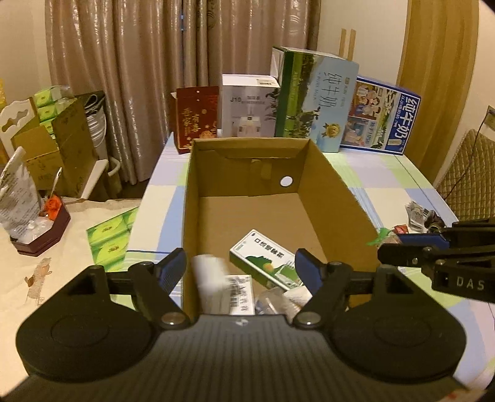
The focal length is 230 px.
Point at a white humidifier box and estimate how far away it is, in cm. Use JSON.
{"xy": [247, 105], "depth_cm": 52.2}
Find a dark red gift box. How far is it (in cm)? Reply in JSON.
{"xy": [195, 117], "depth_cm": 53.7}
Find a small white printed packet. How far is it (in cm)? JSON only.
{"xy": [241, 294], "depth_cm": 27.8}
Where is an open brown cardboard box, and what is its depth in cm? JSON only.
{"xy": [340, 198], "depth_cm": 31.3}
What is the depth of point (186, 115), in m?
0.525
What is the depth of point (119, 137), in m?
1.419
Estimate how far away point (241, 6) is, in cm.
102.9
